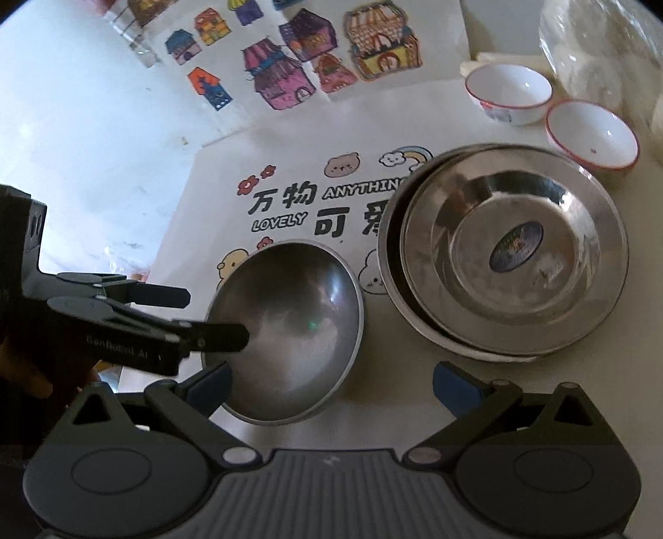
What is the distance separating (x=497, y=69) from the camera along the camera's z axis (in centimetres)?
24.7

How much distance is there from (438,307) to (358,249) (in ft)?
0.315

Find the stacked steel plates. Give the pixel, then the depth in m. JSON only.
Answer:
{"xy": [512, 256], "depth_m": 0.192}

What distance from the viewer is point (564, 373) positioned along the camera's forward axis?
5.87 inches

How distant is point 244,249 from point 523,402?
29.4 cm

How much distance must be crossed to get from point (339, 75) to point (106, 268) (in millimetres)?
1145

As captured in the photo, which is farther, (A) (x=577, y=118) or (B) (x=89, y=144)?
(B) (x=89, y=144)

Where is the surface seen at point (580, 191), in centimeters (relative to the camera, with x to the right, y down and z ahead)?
(17.4, -5.8, 16.4)

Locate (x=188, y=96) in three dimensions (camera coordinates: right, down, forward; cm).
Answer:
(-21.6, -26.6, 39.0)

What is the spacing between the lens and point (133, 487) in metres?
0.037

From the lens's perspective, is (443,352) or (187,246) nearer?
(443,352)

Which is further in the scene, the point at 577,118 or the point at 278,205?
the point at 278,205

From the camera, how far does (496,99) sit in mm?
263

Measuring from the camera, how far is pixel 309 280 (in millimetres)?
197

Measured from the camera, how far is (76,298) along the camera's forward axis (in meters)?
0.142

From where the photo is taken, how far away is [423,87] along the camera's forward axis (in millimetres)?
324

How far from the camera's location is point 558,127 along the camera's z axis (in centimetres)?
19.4

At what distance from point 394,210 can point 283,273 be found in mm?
92
